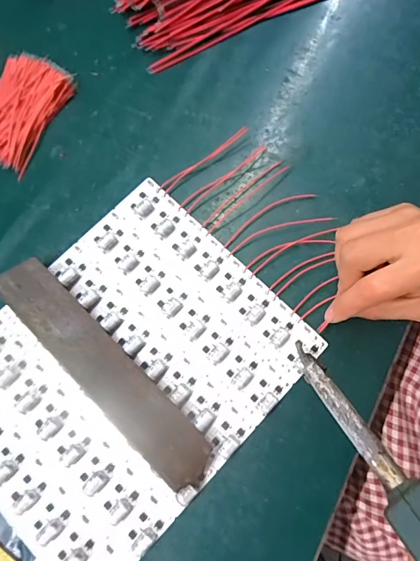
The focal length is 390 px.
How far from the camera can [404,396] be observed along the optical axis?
0.348m

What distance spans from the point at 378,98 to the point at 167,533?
38.5 cm

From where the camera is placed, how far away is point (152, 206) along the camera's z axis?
0.335 meters

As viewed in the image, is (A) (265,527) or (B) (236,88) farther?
(B) (236,88)

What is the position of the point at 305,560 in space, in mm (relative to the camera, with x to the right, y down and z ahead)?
(67, 187, 274)

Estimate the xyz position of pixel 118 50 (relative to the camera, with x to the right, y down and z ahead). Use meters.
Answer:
(-0.085, -0.223, 0.381)

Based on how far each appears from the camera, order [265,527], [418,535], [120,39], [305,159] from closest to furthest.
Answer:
1. [418,535]
2. [265,527]
3. [305,159]
4. [120,39]

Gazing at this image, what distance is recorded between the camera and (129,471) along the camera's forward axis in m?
0.300

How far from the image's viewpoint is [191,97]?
357 mm

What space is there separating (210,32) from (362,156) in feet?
0.628

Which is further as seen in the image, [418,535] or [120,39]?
[120,39]

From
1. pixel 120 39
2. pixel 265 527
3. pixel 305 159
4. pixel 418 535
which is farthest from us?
pixel 120 39

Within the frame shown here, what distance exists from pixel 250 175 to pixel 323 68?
12.9 cm

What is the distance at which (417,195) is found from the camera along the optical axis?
12.10 inches

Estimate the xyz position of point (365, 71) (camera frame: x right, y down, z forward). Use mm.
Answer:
(145, -195, 337)

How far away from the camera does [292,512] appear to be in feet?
0.919

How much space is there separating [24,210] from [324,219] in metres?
0.252

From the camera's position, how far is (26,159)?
0.363m

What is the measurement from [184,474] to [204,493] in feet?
0.094

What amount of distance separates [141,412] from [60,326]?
8.6cm

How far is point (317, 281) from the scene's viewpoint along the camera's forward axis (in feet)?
0.997

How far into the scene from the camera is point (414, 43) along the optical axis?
1.103ft
